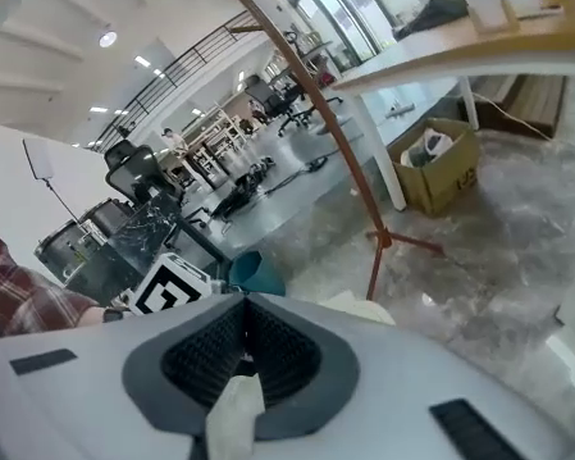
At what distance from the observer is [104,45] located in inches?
93.58

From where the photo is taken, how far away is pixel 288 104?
2.787 meters

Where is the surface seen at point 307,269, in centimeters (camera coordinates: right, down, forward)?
(13.0, 24.7, 122.5)

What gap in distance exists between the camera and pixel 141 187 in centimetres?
147.7

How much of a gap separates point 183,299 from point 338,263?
41.49 inches

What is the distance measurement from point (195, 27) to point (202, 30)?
0.259 meters

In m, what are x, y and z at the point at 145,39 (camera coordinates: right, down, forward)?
(-3.935, -5.618, 3.031)

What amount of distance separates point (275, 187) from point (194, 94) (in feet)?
19.089

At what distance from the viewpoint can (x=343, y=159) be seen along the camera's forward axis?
4.052 ft

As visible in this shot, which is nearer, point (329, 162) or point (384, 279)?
point (384, 279)

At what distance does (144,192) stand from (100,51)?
20.470 feet

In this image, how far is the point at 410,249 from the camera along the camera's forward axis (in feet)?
3.012

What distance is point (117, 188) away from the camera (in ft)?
4.381

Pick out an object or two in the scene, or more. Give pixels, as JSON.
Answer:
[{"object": "bin", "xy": [251, 274]}]

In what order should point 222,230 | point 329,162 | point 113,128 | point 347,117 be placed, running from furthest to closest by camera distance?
1. point 113,128
2. point 347,117
3. point 222,230
4. point 329,162

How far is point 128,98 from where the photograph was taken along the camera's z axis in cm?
401.5

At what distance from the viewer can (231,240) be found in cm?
134.1

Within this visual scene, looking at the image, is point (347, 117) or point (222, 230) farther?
point (347, 117)
